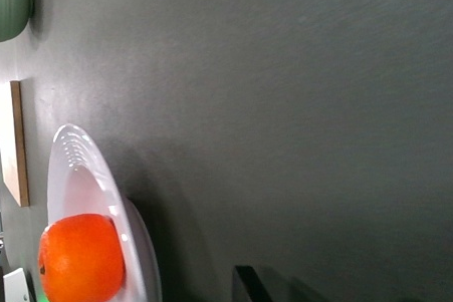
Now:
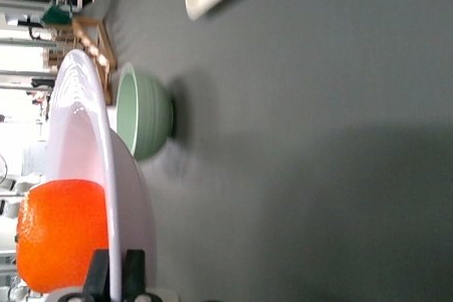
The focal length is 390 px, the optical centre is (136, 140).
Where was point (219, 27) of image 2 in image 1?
out of view
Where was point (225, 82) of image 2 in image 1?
out of view
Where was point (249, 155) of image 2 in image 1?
out of view
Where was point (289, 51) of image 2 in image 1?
out of view
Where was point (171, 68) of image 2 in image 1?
out of view
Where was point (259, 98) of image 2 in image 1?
out of view
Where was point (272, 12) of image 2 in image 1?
out of view
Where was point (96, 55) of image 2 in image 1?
out of view
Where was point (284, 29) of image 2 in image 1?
out of view
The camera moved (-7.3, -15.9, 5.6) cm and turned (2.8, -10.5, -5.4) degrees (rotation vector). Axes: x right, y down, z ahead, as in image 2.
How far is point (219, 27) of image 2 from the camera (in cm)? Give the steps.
Match in image 1: out of view, so can't triangulate
Depth by eye ~ 38.3 cm
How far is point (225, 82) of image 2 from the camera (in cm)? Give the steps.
Match in image 1: out of view, so can't triangulate
Depth by eye ~ 36.8 cm
